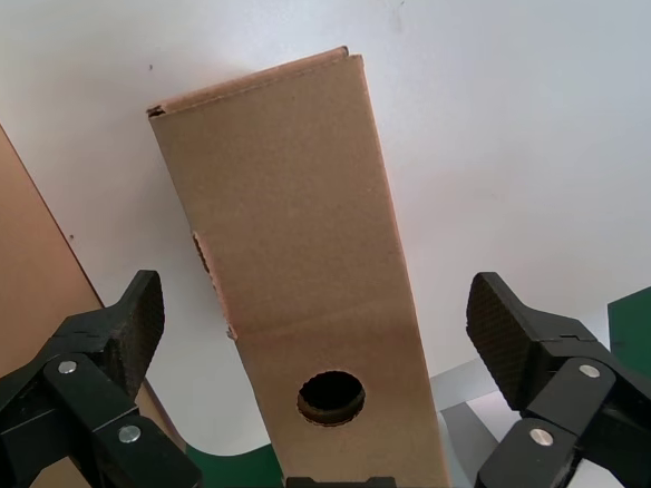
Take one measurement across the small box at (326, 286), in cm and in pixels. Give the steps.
Actual size ≈ 5.1 cm
Edge pixels: (225, 317), (405, 263)
Size in the image = √((405 − 225)² + (317 − 263)²) = 188 px
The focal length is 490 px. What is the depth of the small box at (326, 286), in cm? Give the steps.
Depth = focal length × actual size ÷ size in the image = 490 × 5.1 ÷ 188 = 13.3 cm
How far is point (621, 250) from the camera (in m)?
0.45
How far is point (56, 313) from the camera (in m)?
0.31
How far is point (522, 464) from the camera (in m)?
0.08
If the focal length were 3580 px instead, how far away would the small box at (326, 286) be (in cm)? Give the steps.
Depth = focal length × actual size ÷ size in the image = 3580 × 5.1 ÷ 188 = 97.1 cm
